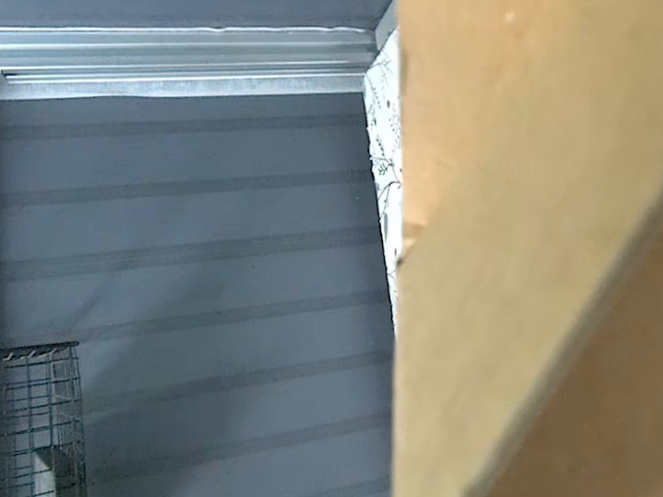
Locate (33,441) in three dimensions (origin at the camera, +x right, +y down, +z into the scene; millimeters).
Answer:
(-241, 148, 584)

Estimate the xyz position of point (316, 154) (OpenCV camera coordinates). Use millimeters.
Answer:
(-12, -90, 671)

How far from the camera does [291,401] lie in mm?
635

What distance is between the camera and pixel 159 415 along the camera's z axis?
2.004 ft

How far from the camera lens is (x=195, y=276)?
63.1 cm

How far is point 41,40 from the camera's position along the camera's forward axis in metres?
0.599

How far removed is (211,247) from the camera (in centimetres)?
63.8

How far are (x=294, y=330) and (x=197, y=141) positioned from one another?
0.191 meters

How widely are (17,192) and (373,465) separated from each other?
0.395 meters

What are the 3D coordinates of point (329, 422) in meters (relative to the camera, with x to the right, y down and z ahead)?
(0.001, 0.154, 0.640)

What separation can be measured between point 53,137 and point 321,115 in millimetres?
245

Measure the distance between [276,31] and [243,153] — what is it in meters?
0.115

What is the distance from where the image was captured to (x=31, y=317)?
60.0 centimetres

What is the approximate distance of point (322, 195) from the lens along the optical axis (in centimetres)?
66.7

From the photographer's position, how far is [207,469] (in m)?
0.614

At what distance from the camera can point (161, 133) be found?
641 millimetres

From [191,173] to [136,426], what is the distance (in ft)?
0.715

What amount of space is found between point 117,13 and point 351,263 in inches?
11.63
